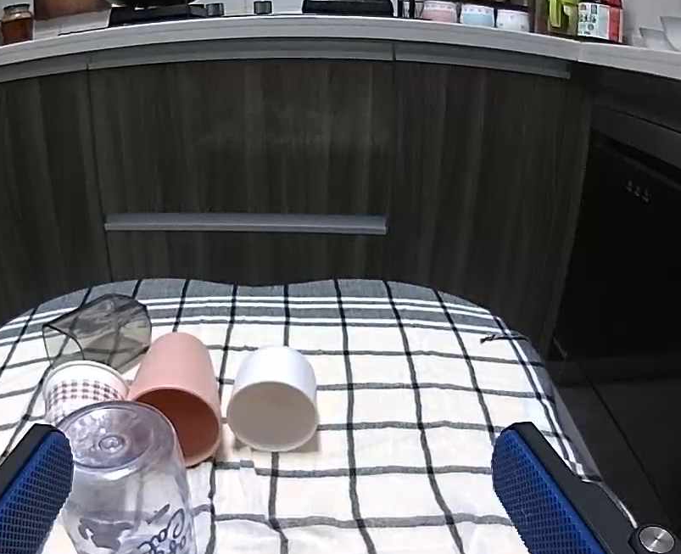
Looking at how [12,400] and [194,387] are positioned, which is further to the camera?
[12,400]

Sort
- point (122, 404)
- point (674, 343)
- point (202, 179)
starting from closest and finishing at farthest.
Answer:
point (122, 404), point (674, 343), point (202, 179)

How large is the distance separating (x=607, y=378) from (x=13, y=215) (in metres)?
1.294

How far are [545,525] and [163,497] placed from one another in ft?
0.615

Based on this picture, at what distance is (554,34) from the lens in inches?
39.89

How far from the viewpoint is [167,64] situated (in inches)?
35.28

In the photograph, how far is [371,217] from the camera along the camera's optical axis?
3.423 feet

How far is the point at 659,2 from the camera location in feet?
2.954

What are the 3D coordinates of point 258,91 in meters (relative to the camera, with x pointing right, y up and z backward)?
(-0.149, 0.348, -0.929)

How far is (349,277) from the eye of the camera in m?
1.095

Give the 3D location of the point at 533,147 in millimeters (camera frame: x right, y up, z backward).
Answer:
(390, 257, -979)

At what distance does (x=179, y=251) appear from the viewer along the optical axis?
1.062 meters

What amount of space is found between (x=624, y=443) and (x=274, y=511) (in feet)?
2.427

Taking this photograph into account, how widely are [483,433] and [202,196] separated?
0.777 meters

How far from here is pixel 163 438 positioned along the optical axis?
22.7 centimetres

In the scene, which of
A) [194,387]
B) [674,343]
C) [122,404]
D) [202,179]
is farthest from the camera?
[202,179]

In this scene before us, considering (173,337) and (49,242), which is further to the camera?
(49,242)

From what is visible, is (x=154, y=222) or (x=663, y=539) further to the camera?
(x=154, y=222)

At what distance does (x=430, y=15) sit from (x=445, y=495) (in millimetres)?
1115

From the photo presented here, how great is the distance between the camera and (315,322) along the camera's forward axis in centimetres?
56.9

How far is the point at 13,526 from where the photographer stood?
0.237ft

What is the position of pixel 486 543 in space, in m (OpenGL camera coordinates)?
(0.102, -0.177, -0.311)

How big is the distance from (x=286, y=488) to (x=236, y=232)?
2.463 ft
